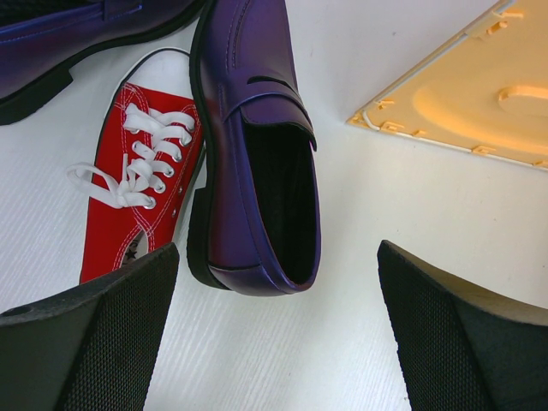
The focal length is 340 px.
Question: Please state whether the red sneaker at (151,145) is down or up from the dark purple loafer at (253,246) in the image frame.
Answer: up

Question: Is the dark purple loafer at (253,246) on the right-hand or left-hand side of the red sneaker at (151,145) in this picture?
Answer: right

